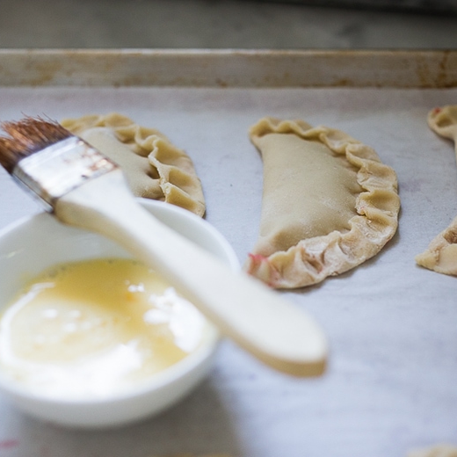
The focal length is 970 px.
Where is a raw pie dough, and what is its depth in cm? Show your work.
Position in the image: (318, 204)
Edges: (313, 283), (323, 126)
Span in pixels = √((323 − 313)² + (283 − 126)²) = 157 px
True span ≈ 8.8 cm
Distance from the camera = focal length × true span / span in pixels = 970 × 8.8 / 157 = 54.4 cm
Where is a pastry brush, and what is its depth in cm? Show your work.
Position in the image: (157, 243)
Edges: (2, 127), (323, 370)
Span in pixels = √((323 − 2)² + (370 − 127)²) = 403 px
True span ≈ 17.0 cm
Distance from the camera = focal length × true span / span in pixels = 970 × 17.0 / 403 = 40.9 cm
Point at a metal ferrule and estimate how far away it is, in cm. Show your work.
Position in the image: (61, 169)
Edges: (18, 182), (105, 156)
Span in pixels = √((105 − 18)² + (182 − 156)²) = 91 px
True span ≈ 4.2 cm
Distance from the camera = focal length × true span / span in pixels = 970 × 4.2 / 91 = 44.8 cm
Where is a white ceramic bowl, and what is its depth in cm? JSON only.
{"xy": [36, 257], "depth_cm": 45.7}
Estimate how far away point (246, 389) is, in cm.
44.8
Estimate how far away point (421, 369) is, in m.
0.455
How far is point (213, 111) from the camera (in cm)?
63.4
